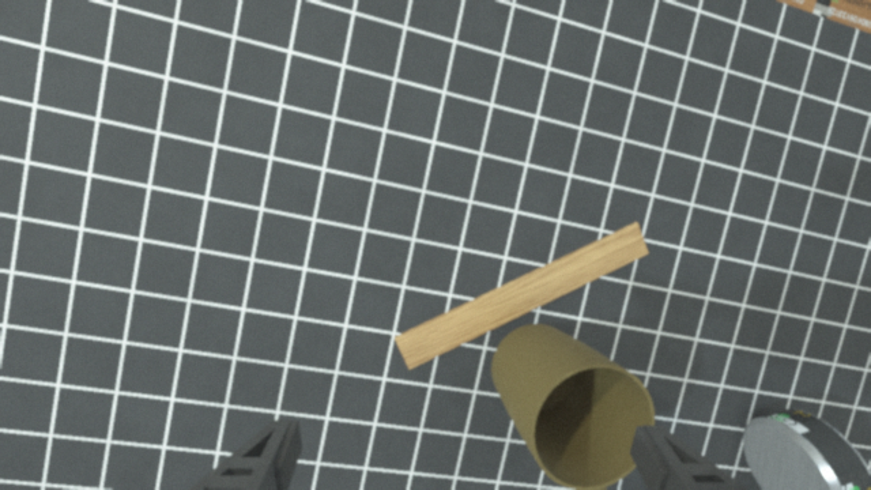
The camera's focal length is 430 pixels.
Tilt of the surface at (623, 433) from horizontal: 89 deg
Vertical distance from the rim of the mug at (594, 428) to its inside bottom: 8.6 centimetres
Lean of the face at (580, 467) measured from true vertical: 1 deg
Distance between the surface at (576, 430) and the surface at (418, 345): 12.9 centimetres
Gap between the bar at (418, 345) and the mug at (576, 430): 0.9 centimetres
